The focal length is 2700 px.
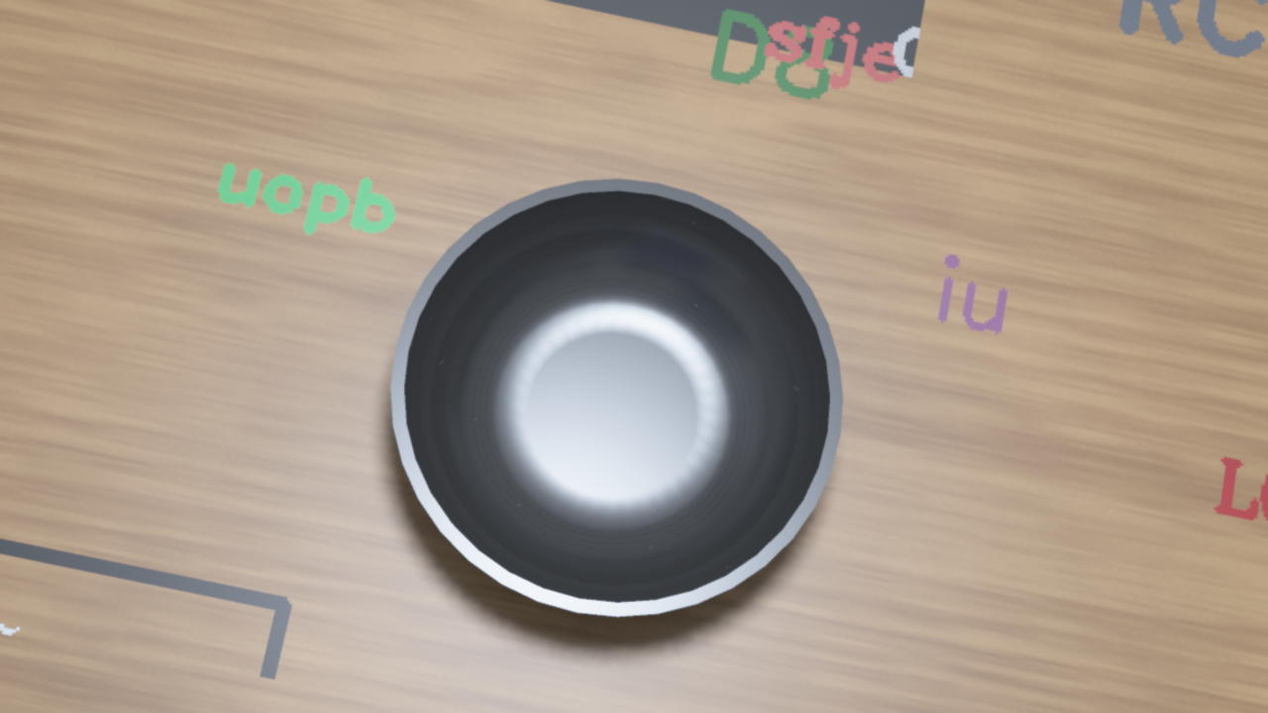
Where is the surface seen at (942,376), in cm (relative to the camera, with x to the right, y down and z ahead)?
(7.4, 0.5, 65.0)

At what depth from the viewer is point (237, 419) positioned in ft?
2.078

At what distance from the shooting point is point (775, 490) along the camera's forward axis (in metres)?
0.625

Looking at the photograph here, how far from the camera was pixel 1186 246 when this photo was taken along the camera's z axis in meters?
0.664

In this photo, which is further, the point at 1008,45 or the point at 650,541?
the point at 1008,45

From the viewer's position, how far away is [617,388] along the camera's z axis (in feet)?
2.094

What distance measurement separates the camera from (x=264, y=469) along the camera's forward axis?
63.0 cm

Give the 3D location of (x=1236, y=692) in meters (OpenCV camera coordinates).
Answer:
(0.142, 0.079, 0.634)

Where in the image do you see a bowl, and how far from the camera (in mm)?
[616,397], 638 mm

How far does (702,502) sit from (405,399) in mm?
74

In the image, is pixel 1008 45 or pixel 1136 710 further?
pixel 1008 45

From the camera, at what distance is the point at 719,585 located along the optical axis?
0.607 metres

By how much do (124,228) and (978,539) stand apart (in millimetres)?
216

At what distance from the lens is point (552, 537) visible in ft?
2.051

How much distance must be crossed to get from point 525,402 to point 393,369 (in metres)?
0.037

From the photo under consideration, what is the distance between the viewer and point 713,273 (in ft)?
2.100

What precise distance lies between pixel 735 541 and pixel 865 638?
0.130 feet
